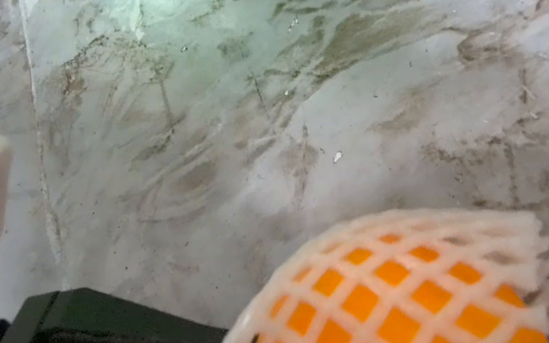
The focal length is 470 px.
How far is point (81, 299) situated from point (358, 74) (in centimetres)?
11.2

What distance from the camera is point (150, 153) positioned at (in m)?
0.242

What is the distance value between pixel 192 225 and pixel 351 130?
8.6 centimetres

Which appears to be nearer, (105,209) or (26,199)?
(105,209)

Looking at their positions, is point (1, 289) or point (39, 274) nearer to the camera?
point (39, 274)

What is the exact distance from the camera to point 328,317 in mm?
103

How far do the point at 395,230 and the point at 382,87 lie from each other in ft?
0.233

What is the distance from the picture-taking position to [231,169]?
0.683 feet

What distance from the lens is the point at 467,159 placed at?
14.3 centimetres

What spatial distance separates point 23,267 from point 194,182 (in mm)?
130

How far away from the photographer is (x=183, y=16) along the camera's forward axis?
9.47 inches

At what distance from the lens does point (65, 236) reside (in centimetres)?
27.5

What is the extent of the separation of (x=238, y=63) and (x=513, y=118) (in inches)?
4.84

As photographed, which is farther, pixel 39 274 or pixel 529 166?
pixel 39 274

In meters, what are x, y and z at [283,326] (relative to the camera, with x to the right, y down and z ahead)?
(0.003, 0.032, 0.109)

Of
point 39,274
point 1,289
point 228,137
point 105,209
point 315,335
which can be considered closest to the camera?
point 315,335

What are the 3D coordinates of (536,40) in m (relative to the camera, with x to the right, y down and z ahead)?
(0.083, -0.039, 0.132)

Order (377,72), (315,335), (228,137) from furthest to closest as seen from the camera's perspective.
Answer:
1. (228,137)
2. (377,72)
3. (315,335)

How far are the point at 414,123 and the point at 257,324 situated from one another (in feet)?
0.269

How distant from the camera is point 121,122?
0.259m

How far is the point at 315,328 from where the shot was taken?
0.104 m

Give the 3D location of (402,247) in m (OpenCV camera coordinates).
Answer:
(0.029, 0.016, 0.103)

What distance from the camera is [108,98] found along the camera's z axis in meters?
0.269
